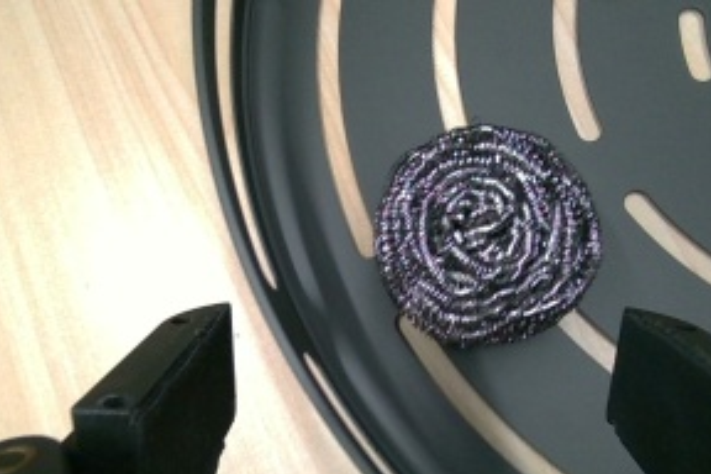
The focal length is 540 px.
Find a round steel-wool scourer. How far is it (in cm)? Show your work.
Pixel: (487, 248)
Endpoints: (380, 270), (589, 200)
Span in the image = sqrt((589 - 380)**2 + (270 - 200)**2) = 220 px
Actual span ~ 5.6 cm
Distance from the camera = focal length * actual span / span in the image = 540 * 5.6 / 220 = 13.7 cm
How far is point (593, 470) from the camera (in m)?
0.159
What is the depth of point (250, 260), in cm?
17.7
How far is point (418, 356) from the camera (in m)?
0.170
